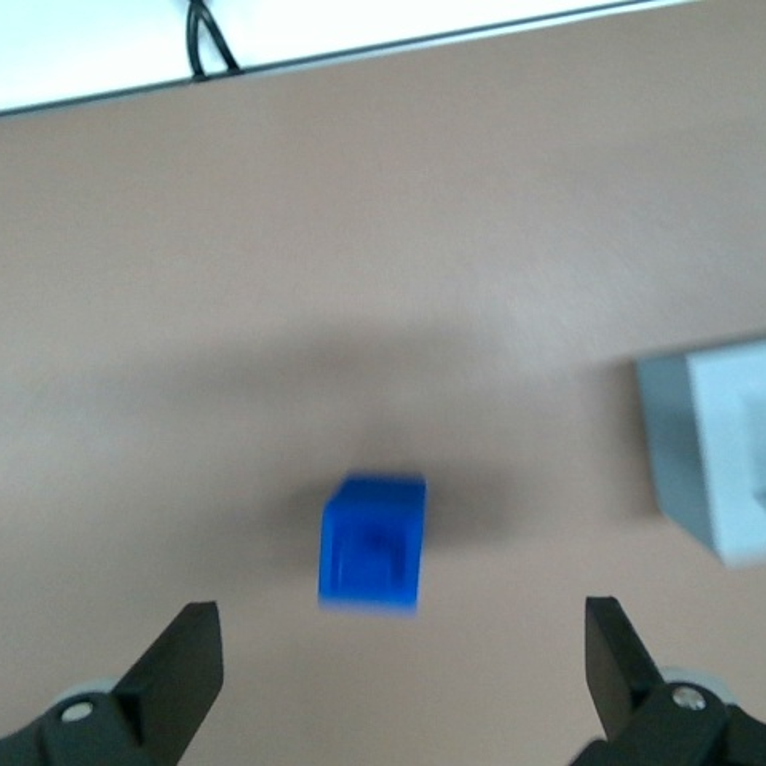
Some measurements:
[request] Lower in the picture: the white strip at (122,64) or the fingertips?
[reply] the fingertips
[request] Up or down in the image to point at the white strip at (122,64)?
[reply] up
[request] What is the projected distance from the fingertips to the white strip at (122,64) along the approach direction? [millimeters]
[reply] 207 mm
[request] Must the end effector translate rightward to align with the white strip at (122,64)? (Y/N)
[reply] N
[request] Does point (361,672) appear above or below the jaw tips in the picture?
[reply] below
